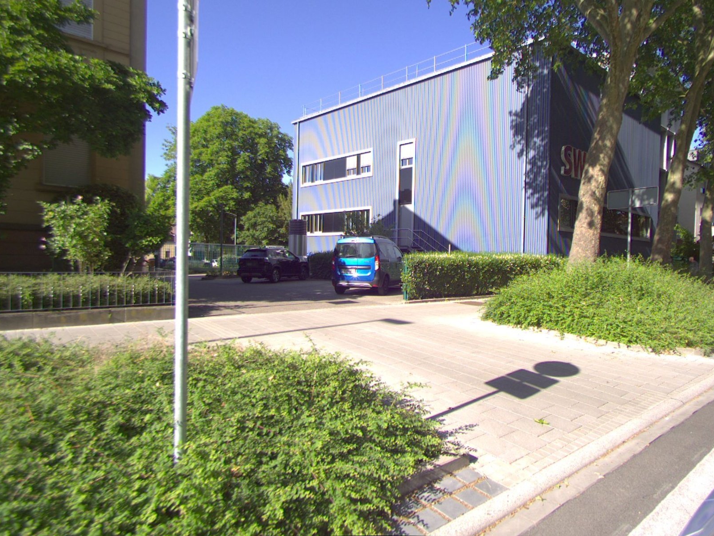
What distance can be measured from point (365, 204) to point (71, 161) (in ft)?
72.4

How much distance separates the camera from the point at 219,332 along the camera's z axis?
707 centimetres

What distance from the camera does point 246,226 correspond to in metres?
45.9

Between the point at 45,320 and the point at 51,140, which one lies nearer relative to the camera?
the point at 45,320

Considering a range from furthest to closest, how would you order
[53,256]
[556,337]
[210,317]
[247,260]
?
[247,260]
[53,256]
[210,317]
[556,337]

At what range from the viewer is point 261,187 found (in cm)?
4867

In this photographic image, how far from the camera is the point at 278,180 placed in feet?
163

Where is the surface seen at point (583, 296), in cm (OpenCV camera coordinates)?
(439, 53, 840)

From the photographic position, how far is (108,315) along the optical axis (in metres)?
7.58

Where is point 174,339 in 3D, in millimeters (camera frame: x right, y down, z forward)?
(-2579, 978, 6426)

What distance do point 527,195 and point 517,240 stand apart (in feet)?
7.55

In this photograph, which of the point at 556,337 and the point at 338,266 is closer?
the point at 556,337

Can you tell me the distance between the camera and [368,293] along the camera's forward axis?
14.1 metres

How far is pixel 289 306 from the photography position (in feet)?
33.3

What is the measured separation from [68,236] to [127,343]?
11.3 ft

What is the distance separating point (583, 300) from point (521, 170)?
1635 centimetres

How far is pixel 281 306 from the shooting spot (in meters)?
10.1

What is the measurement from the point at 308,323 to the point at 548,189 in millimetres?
18142

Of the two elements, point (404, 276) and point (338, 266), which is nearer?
point (404, 276)

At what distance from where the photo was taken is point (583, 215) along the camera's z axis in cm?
1014

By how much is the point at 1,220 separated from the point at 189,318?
5.71 m

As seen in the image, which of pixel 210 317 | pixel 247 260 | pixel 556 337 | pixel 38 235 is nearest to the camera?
pixel 556 337

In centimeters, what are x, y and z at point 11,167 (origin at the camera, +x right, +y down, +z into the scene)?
(-675, -190, 900)
